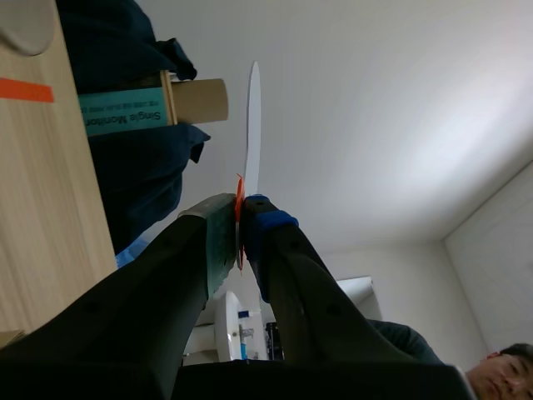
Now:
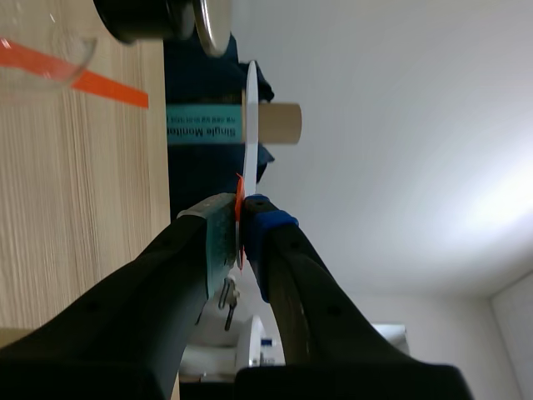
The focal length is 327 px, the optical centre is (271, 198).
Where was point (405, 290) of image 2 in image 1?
[367, 245]
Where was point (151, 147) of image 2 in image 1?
[67, 141]
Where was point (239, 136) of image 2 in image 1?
[165, 119]
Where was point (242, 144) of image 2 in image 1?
[171, 126]
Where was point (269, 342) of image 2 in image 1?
[246, 313]
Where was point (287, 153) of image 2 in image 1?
[232, 128]
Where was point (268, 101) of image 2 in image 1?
[191, 79]
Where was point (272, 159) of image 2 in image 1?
[208, 137]
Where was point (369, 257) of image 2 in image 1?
[329, 219]
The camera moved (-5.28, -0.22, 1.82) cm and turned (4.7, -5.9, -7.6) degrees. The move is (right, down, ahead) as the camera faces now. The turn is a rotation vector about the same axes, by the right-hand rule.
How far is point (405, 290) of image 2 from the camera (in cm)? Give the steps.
Match in image 1: (367, 245)
Lens distortion: small
Corrected for the turn = (367, 245) rotated by (-4.7, 5.9, 7.6) degrees = (397, 290)
Parallax in x = 397 - 405 = -8 px, too small to triangulate
Estimated depth: about 231.6 cm
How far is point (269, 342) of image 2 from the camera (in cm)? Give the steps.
Match in image 1: (246, 313)
Lens distortion: small
Corrected for the turn = (246, 313) rotated by (-4.7, 5.9, 7.6) degrees = (262, 341)
Parallax in x = 262 - 269 = -7 px, too small to triangulate
Estimated depth: about 236.4 cm
